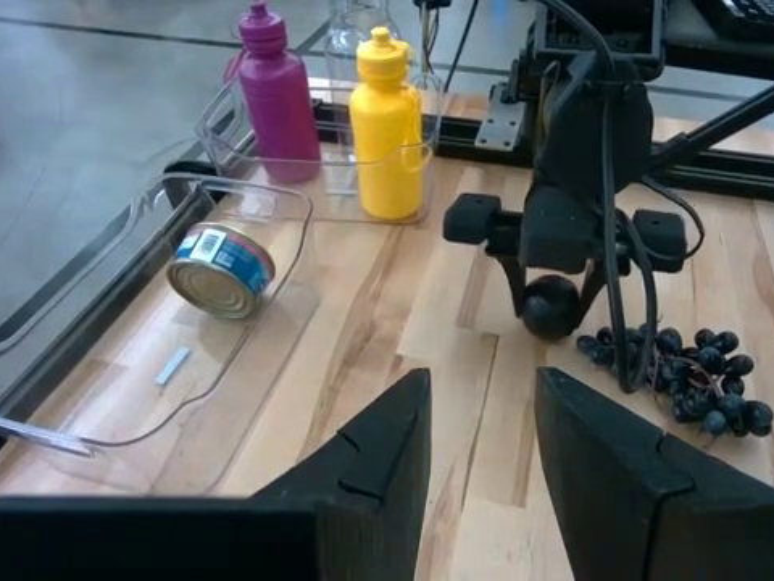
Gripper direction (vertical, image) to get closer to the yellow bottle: up.
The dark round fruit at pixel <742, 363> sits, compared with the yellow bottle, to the right in the photo.
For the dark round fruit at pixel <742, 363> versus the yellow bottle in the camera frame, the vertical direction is down.
